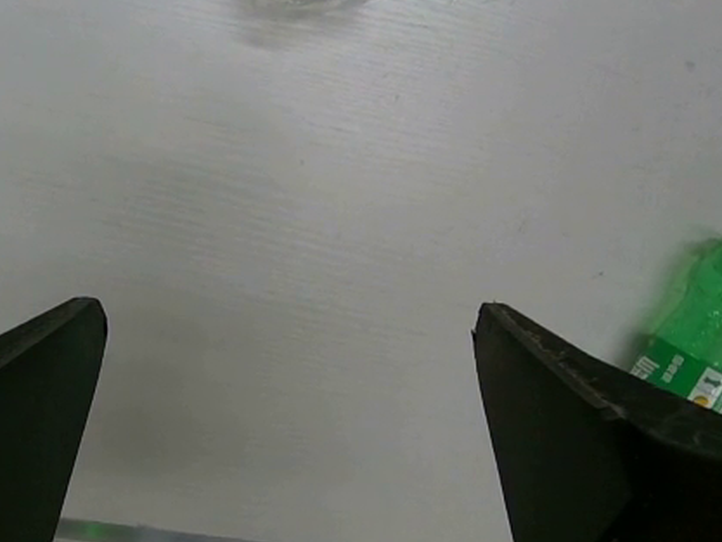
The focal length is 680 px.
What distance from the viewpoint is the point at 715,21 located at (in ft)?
1.16

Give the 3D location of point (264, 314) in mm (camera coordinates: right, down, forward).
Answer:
(-50, 22, 345)

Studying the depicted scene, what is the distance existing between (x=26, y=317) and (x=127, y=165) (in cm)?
9.1

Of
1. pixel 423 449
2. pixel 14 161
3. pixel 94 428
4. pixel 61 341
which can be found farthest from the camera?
pixel 423 449

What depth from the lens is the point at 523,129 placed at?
0.35m

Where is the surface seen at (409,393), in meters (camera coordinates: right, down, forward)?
(0.026, 0.066, 0.372)

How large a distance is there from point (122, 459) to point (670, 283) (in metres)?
0.31

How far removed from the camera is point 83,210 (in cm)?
31.5

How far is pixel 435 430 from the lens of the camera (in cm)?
38.0

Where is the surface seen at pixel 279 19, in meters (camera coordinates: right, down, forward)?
(-0.038, -0.117, 0.311)

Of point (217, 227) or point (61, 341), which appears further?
point (217, 227)

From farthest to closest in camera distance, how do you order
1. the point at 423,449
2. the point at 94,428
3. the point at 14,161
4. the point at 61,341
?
the point at 423,449
the point at 94,428
the point at 14,161
the point at 61,341

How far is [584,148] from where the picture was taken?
0.36 m

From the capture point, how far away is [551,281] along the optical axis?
0.37 metres

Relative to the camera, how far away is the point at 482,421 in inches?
15.13

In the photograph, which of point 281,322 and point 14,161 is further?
point 281,322

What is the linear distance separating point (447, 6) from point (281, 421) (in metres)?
0.23

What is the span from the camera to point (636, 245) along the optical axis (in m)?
0.38

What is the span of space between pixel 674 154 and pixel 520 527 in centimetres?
30.0

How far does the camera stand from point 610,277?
1.239ft

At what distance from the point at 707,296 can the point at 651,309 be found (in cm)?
3.5

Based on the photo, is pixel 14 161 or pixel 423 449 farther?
pixel 423 449
